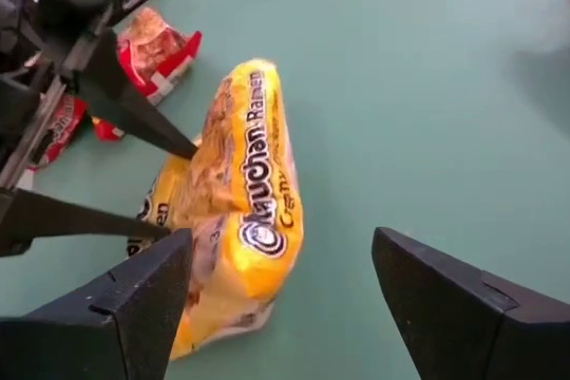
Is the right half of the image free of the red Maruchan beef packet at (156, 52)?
yes
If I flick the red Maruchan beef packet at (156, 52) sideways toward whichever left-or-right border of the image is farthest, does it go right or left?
right
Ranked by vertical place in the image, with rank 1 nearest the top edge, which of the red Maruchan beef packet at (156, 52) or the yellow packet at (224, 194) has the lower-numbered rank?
the red Maruchan beef packet
